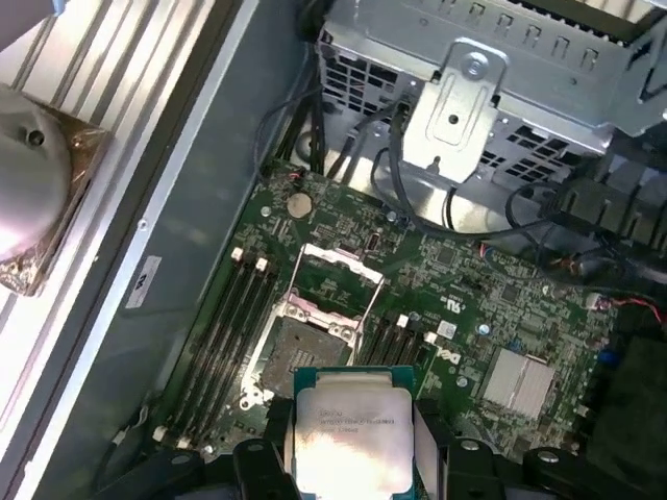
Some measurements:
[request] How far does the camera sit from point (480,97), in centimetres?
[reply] 25 cm.
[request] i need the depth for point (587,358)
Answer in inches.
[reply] 13 in.
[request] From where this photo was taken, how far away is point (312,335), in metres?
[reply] 0.32 m.
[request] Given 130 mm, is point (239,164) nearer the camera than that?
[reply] No.
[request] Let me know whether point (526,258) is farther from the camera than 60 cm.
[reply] No.
